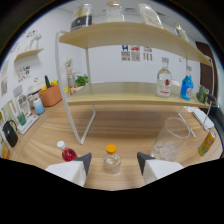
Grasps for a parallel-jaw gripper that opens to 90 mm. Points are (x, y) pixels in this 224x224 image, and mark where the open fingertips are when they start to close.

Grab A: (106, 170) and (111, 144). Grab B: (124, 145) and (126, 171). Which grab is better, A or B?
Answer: A

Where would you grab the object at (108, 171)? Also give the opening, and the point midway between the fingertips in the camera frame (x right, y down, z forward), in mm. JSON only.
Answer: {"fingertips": [[100, 153], [121, 162]], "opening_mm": 49, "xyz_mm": [-3, 92, 160]}

